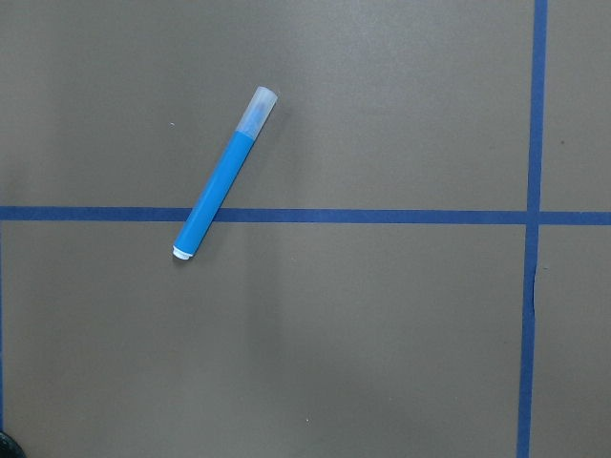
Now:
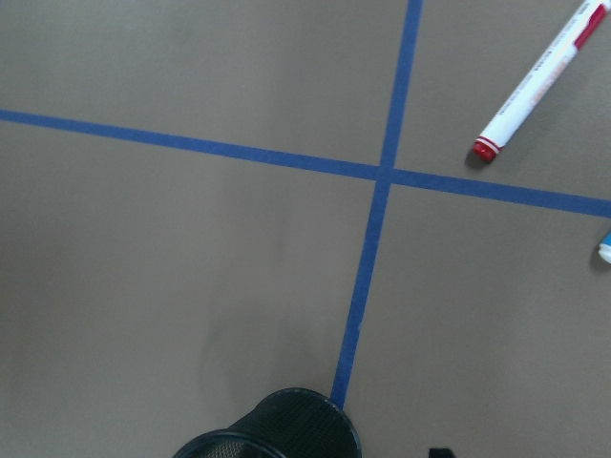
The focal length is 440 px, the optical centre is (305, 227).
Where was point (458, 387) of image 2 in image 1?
[96, 383]
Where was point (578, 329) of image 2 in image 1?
[174, 313]
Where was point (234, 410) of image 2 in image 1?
out of view
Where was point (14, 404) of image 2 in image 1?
out of view
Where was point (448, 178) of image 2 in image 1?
[49, 209]
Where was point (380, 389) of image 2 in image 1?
[32, 403]
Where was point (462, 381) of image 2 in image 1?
[98, 376]
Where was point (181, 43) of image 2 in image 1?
out of view
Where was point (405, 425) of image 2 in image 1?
[60, 425]
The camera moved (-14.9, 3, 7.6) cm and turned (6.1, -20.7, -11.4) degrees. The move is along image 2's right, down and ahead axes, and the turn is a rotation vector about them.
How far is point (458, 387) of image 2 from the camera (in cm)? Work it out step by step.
Same point in image 1: (96, 383)
Lens distortion: small
Corrected for the turn = (96, 383) rotated by (-6.1, 20.7, 11.4) degrees = (235, 391)
Parallax in x = 235 − 458 = -223 px
Pixels from centre = 235 − 305 = -70 px
Depth = (focal length × move right − pixels from centre × move ahead) ÷ parallax = (440 × (-14.9) − (-70) × 7.6) ÷ (-223) = (-6556 − (-532)) ÷ (-223) = -6024 ÷ (-223) = 27.0 cm
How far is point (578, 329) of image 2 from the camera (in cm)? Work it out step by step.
Same point in image 1: (174, 313)
Lens distortion: small
Corrected for the turn = (174, 313) rotated by (-6.1, 20.7, 11.4) degrees = (316, 346)
Parallax in x = 316 − 578 = -262 px
Pixels from centre = 316 − 305 = 11 px
Depth = (focal length × move right − pixels from centre × move ahead) ÷ parallax = (440 × (-14.9) − 11 × 7.6) ÷ (-262) = (-6556 − 83.6) ÷ (-262) = -6639.6 ÷ (-262) = 25.3 cm
